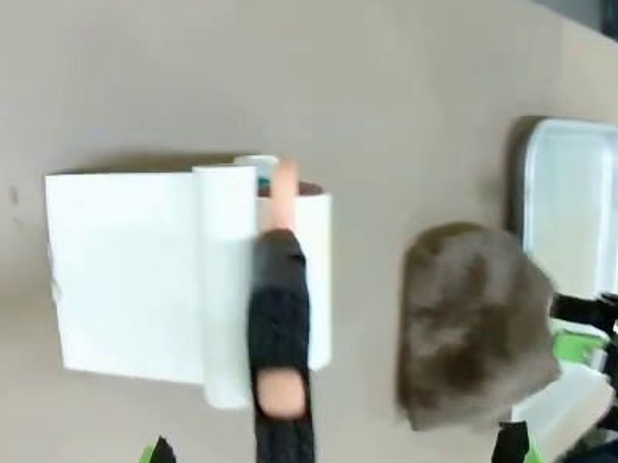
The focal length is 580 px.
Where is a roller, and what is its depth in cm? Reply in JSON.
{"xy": [278, 335], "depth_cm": 18.3}
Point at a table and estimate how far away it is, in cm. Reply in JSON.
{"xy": [18, 34], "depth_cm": 24.7}
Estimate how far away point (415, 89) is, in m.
0.429
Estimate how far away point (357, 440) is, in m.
0.450
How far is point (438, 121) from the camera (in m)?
0.451
